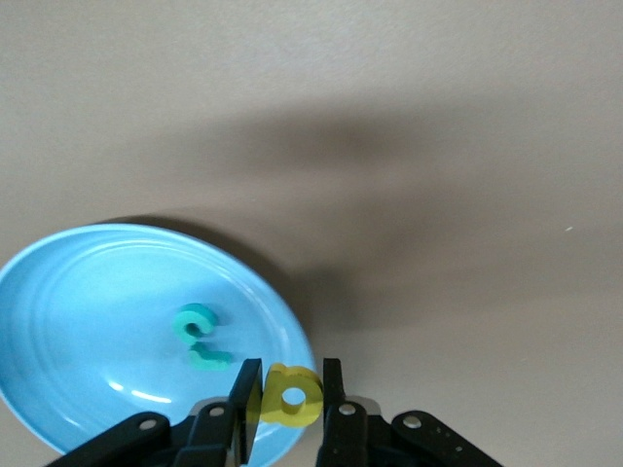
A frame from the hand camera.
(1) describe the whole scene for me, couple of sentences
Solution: A black two-finger gripper is holding a yellow piece with a round hole in it, at the edge of a shiny blue plate. A teal curved piece lies on the plate. The surface around it is plain and greyish-beige, with a soft shadow across it.
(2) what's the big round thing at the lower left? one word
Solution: Plate
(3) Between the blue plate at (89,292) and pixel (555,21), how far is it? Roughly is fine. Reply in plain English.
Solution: Approximately 29 cm.
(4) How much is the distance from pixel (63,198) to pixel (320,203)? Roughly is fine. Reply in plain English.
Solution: 14 cm or so.
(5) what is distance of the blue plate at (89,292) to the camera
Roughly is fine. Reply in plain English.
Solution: It's about 23 cm away.
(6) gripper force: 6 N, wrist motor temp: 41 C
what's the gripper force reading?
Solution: 6 N
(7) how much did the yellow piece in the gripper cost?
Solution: Can't tell its price from a photo.
